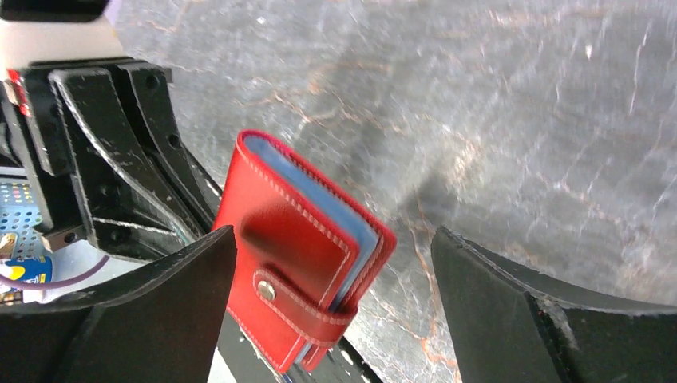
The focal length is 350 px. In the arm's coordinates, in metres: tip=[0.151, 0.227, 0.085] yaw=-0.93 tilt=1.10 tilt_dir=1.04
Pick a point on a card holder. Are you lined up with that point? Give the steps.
Card holder: pixel (295, 255)
Going straight down, the gripper lands at: (333, 231)
Gap right in the picture ≈ -0.007 m
Gap up in the picture ≈ -0.009 m
Picture right, in the arm's axes = (cos(yaw), sin(yaw)) = (cos(-0.93), sin(-0.93)) = (0.598, -0.802)
Picture up, in the arm's axes = (-sin(yaw), cos(yaw)) = (0.802, 0.598)
Move = gap right * picture right + gap up * picture up = -0.007 * (0.598, -0.802) + (-0.009) * (0.802, 0.598) = (-0.011, 0.000) m
Target = tip + move = (0.151, 0.227) + (-0.011, 0.000) = (0.140, 0.227) m
Length of the move = sqrt((-0.011)^2 + 0.000^2) = 0.011 m
Lined up (within 0.02 m)? 0.011 < 0.02, so yes
